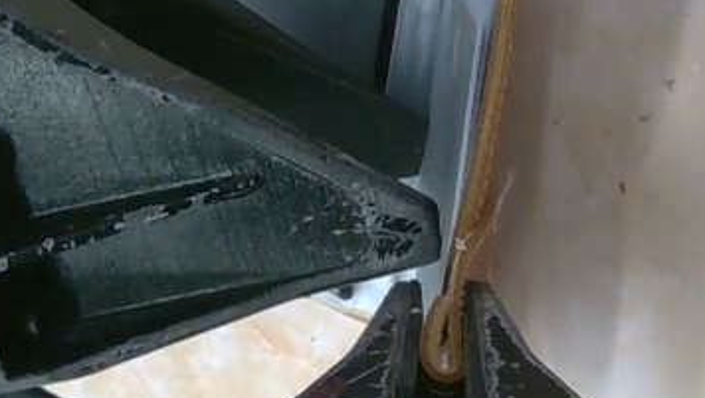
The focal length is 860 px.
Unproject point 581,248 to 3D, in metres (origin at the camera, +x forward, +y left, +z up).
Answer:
(0.188, -0.052, -0.011)

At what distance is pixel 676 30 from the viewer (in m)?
0.165

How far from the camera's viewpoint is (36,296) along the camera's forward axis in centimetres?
16.1

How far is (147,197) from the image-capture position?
6.08 inches

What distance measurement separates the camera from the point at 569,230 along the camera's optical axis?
0.623ft

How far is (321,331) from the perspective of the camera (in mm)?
252

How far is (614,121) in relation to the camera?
177 mm

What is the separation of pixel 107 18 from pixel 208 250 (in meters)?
0.062

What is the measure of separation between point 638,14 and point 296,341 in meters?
0.143

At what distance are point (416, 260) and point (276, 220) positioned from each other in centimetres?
2.7

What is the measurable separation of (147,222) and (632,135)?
0.321 ft

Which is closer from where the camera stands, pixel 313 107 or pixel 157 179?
pixel 157 179

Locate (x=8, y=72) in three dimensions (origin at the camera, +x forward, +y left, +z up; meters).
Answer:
(0.145, 0.054, 0.020)

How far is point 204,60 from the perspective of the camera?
192 mm

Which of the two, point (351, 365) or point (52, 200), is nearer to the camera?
point (351, 365)

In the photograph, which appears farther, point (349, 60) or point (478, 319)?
point (349, 60)

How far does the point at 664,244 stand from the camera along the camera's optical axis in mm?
175

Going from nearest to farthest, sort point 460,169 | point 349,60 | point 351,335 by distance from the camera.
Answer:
point 460,169 < point 349,60 < point 351,335

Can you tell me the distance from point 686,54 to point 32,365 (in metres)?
0.135

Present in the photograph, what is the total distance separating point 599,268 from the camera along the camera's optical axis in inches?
7.33

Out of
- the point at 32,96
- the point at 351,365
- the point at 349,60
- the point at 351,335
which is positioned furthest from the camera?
the point at 351,335

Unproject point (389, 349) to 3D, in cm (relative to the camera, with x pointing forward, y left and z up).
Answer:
(10.8, -0.5, -1.9)
